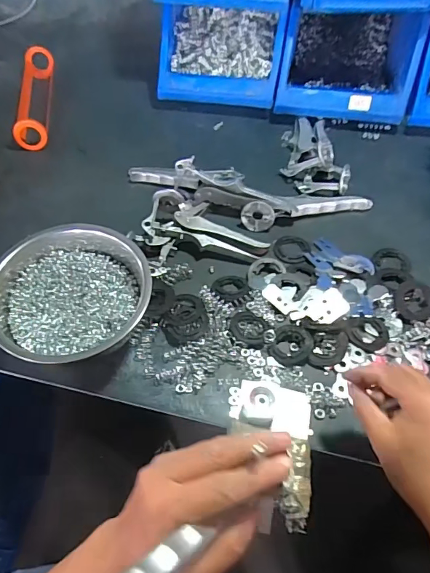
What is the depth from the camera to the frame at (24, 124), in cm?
74.7
